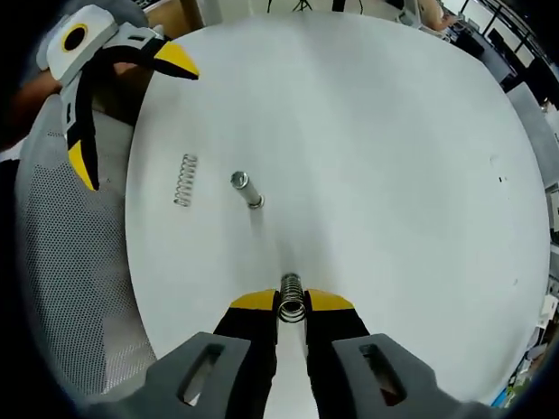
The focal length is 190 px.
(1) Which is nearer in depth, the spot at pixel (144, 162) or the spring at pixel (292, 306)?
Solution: spring at pixel (292, 306)
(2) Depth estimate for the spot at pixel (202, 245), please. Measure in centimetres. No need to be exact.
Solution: 16
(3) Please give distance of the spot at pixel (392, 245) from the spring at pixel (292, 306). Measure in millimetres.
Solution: 112
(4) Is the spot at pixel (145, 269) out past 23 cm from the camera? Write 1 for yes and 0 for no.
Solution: 0
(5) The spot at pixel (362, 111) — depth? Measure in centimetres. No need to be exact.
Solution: 18
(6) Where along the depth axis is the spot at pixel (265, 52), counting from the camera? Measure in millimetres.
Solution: 216
